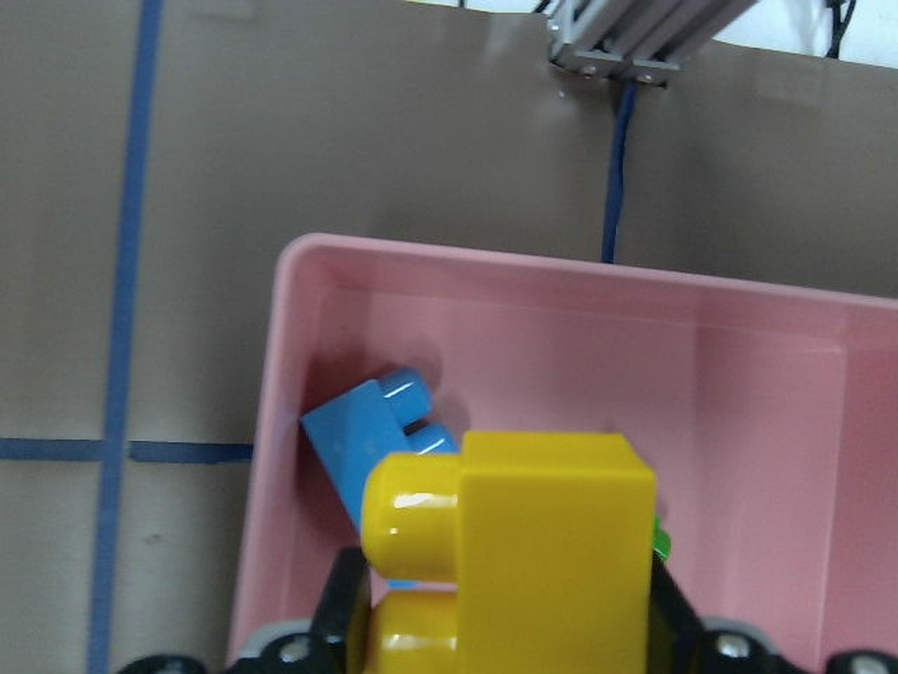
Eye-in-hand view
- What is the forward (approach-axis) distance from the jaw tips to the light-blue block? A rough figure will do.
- 0.14 m
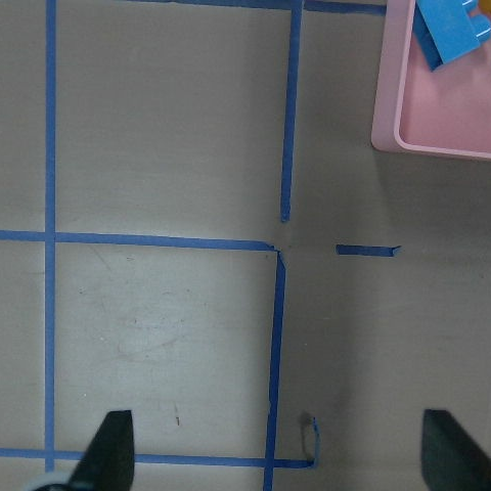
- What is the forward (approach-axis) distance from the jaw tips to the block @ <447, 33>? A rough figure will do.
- 0.30 m
